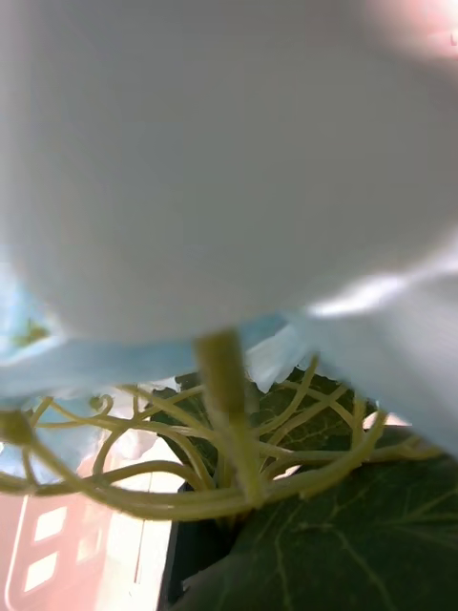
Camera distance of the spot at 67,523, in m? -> Estimated at 0.233 m.
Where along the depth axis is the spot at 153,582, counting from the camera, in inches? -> The camera is 10.0 in from the spot at 153,582.
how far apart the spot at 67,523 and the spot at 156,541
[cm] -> Roughly 6.5 cm.
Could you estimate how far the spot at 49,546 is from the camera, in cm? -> About 22.0 cm from the camera.
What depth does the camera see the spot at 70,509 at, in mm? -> About 235 mm from the camera.
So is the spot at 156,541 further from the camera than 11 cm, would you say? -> yes
